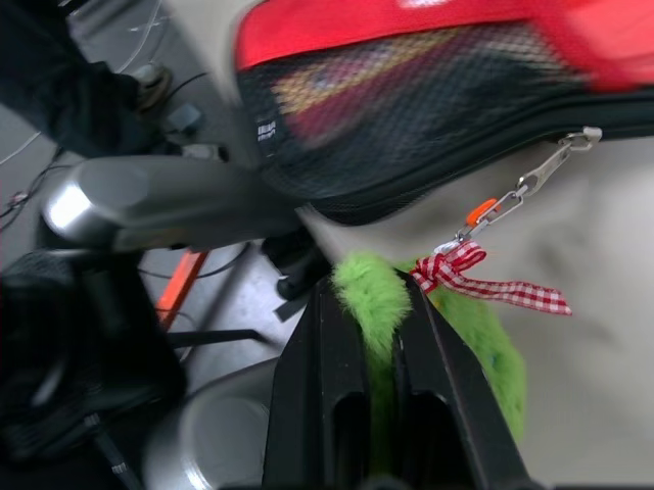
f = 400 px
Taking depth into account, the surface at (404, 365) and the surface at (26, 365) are 26.4 centimeters apart.
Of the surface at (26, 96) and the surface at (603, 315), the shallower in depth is the surface at (603, 315).
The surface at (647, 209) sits 14.0 centimeters from the camera.
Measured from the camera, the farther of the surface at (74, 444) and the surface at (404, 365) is the surface at (74, 444).
